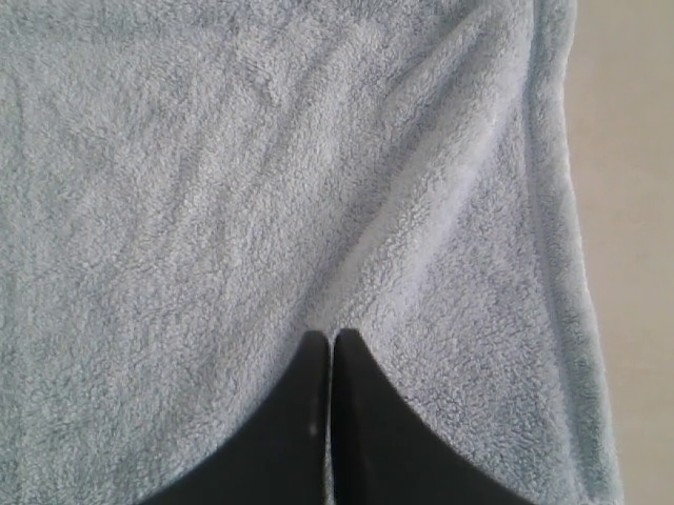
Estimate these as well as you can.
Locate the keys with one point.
I can't find the keys in this picture.
